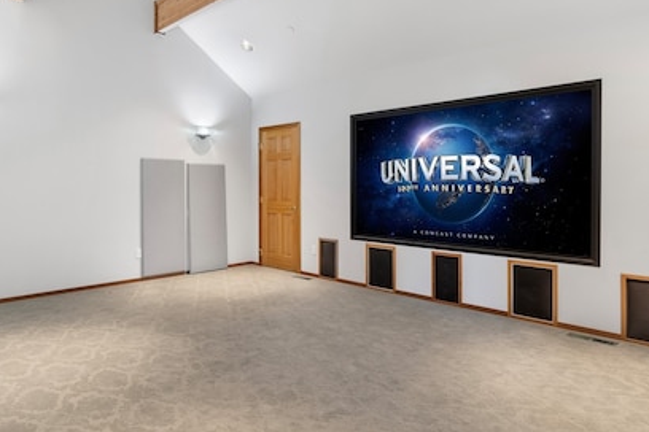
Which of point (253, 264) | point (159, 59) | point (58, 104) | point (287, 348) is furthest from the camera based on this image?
point (253, 264)

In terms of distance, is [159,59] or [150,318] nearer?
[150,318]

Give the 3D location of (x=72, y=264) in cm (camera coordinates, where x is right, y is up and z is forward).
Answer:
(-317, -61, 571)

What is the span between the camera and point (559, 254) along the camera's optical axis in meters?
4.65

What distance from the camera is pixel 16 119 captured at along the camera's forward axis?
5.20m

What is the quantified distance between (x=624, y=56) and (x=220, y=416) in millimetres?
4301

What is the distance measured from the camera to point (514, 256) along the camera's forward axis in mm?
4939

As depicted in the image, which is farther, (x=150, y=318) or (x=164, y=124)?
(x=164, y=124)

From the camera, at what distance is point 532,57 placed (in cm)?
475

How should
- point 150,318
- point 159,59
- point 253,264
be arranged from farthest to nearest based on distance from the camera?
point 253,264
point 159,59
point 150,318

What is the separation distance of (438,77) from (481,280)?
7.62 feet

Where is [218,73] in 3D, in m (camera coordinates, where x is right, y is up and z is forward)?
(-1.68, 2.24, 7.32)

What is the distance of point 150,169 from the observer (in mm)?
6454

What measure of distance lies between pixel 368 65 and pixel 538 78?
2.09 meters

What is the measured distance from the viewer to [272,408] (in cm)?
282

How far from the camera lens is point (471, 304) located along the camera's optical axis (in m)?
5.26

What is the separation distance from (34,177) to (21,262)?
102 centimetres

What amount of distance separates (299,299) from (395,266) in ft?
4.22

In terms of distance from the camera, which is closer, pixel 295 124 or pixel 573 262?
pixel 573 262

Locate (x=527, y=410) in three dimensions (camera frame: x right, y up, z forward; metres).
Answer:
(1.20, -1.16, 2.90)

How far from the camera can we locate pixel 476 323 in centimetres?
473

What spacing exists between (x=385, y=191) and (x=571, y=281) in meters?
2.30

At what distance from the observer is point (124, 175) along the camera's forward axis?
6.21 m
